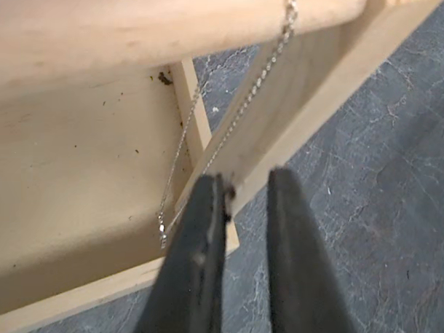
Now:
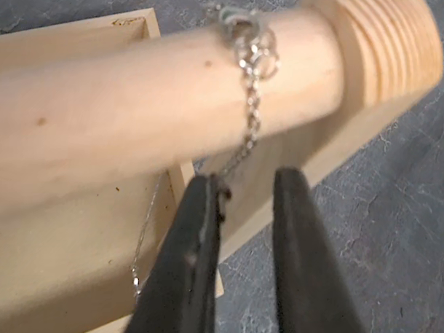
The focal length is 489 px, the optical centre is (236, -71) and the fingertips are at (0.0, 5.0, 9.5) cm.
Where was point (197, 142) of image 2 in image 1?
[245, 26]
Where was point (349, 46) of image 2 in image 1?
out of view
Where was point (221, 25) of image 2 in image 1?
out of view
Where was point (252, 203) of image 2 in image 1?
[280, 123]
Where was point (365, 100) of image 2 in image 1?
[386, 1]
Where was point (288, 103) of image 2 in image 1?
[320, 0]
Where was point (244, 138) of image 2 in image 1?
[283, 29]
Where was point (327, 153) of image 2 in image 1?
[348, 65]
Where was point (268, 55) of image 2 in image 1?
out of view
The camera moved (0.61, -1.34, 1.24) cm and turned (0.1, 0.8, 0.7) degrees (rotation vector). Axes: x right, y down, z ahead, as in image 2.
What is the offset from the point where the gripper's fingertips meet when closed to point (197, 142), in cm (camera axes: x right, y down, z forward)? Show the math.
In image 1: (245, 26)
Lens distortion: small
Without the rotation = (245, 26) rotated by (-0.1, -0.8, -0.7) degrees = (239, 27)
Shift in y = 27 - 142 = -115 px
Pixels from centre = 27 - (-71) = 98 px
Depth = (focal length × move down - pixels from centre × move ahead) / shift = (489 × (-1.34) - 98 × 1.24) / (-115) = (-655.26 - 121.52) / (-115) = -776.78 / (-115) = 6.8 cm
Right of the camera ≈ -0.5 cm
Down from the camera ≈ 2.8 cm
Offset = (right, down, depth) - fingertips = (-0.5, 2.8, 6.8) - (0.0, 5.0, 9.5) = (-0.5, -2.2, -2.7) cm
Between the fingers? no
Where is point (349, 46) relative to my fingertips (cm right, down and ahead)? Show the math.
In image 1: out of view, so can't triangulate
Depth ≈ 7.9 cm
Right of the camera = (x - centre x) × depth / focal length = (349 - 236) × 7.9 / 489 = 1.8 cm
Down from the camera = (y - centre y) × depth / focal length = (46 - (-71)) × 7.9 / 489 = 1.9 cm
Offset = (right, down, depth) - fingertips = (1.8, 1.9, 7.9) - (0.0, 5.0, 9.5) = (1.8, -3.1, -1.6) cm
Between the fingers? no
